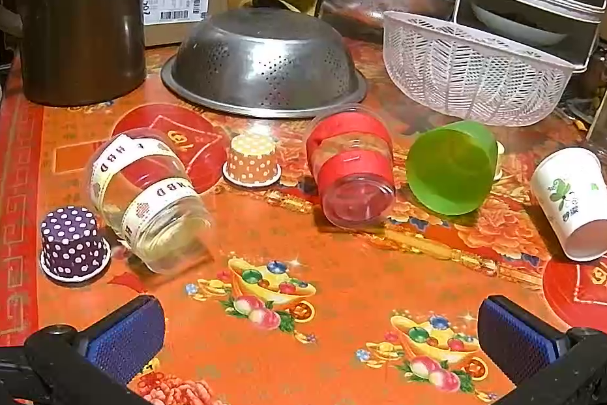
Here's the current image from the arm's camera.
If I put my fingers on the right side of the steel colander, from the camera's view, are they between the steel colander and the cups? no
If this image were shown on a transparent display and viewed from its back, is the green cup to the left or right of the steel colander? left
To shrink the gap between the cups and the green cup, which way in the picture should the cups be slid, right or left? right
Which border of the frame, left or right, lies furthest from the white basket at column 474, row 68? left
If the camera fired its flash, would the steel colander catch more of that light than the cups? no
